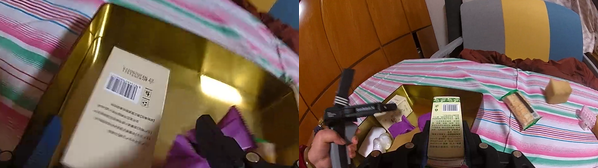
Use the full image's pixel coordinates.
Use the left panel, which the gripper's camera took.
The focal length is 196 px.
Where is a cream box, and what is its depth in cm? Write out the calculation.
Position in the image: (120, 113)
Opposite edges: (84, 105), (157, 136)
Size in the image = √((157 - 84)² + (136 - 105)²) = 79 px
Real size ≈ 5.0 cm
Depth = focal length · real size / size in the image = 196 · 5.0 / 79 = 12.4 cm
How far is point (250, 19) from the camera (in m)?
0.364
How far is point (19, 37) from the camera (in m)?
0.193
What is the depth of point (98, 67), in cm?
20.0
